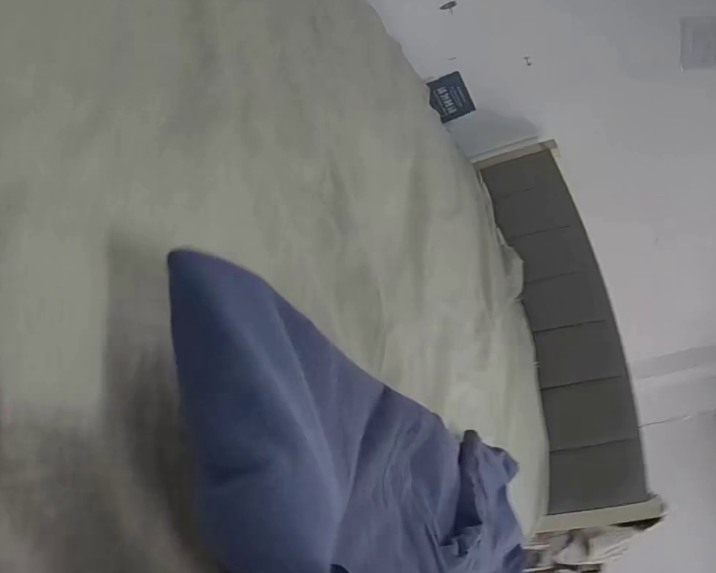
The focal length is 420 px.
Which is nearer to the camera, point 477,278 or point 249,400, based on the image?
point 249,400

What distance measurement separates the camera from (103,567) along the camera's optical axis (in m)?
0.071

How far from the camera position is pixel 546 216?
4.034 ft

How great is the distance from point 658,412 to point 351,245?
5499 mm

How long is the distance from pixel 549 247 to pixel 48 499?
1296 mm

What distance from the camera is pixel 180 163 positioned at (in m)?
0.140

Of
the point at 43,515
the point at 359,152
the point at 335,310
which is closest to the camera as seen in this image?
the point at 43,515

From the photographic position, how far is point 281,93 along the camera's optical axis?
233 mm

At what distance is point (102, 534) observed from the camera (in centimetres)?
7.5

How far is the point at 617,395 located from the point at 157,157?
114.0cm

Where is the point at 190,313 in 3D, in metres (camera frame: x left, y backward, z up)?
(0.041, -0.098, -0.006)

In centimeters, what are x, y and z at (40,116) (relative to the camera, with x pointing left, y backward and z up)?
(8.5, -9.1, 5.5)

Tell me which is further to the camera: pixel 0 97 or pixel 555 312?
pixel 555 312

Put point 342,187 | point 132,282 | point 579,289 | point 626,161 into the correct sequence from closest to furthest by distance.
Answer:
point 132,282 < point 342,187 < point 579,289 < point 626,161

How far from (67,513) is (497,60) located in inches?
54.67

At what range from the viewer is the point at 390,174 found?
15.35 inches

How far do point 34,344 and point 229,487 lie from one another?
0.059 metres

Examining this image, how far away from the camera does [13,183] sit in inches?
3.18

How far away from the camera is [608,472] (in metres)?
0.870

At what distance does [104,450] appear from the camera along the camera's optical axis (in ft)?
0.278

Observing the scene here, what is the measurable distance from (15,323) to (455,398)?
0.400 metres

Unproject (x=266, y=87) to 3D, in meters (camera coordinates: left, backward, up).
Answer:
(0.046, -0.217, 0.114)

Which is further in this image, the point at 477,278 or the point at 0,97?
the point at 477,278
